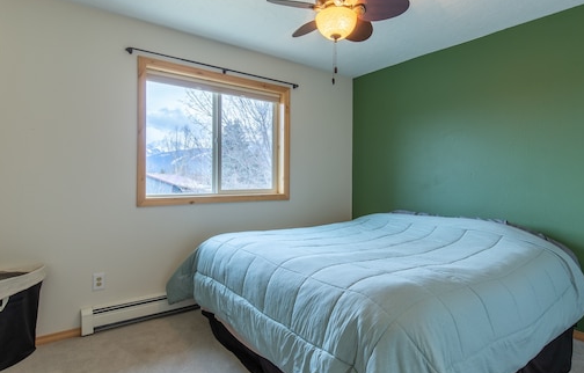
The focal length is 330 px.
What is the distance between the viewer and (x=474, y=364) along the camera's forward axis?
117 cm

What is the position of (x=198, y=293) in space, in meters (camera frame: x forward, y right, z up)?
(2.33, -0.63, -0.74)

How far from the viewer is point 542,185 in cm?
242

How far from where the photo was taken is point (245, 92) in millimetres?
3233

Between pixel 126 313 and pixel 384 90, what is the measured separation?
3186 millimetres

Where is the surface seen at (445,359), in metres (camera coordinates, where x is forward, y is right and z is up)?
(1.09, 0.52, -0.59)

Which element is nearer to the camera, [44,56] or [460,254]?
[460,254]

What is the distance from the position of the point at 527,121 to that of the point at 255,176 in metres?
2.42

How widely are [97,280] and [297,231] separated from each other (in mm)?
1496

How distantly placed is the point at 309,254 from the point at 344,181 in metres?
2.23

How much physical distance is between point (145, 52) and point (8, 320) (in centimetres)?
200

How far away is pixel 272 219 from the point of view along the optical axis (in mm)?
3385

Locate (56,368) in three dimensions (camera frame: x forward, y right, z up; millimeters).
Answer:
(2001, -1350, -1052)

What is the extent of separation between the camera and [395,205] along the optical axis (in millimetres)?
3480

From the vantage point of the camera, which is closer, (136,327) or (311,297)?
(311,297)

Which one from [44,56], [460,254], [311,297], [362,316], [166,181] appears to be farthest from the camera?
[166,181]

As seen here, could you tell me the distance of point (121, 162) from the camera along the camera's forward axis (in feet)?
8.56

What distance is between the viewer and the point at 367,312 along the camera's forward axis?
1161 millimetres

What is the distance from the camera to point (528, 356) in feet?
4.55

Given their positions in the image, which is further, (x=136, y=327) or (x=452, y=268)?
(x=136, y=327)

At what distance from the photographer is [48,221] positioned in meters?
2.36

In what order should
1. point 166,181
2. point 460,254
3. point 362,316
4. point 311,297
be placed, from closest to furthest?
point 362,316
point 311,297
point 460,254
point 166,181

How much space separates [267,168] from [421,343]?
8.50 feet
